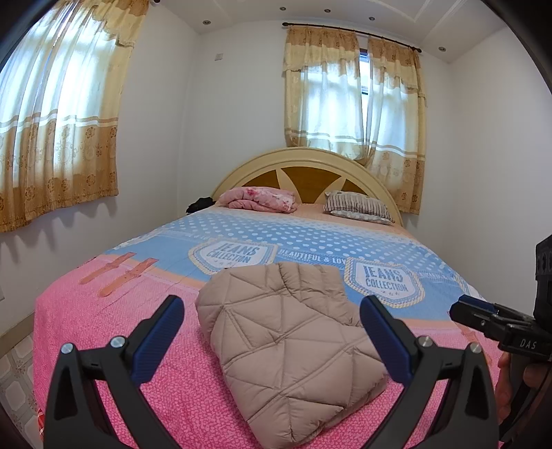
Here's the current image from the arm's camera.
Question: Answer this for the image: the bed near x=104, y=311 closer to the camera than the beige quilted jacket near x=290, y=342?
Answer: Nope.

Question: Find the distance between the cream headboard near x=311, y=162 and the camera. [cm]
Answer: Approximately 188.5 cm.

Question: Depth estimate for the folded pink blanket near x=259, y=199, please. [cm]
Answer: Approximately 153.3 cm.

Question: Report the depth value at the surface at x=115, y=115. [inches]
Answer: Approximately 41.6 in.

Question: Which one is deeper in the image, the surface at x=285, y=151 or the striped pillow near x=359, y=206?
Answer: The surface at x=285, y=151.

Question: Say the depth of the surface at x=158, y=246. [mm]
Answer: Approximately 791 mm.

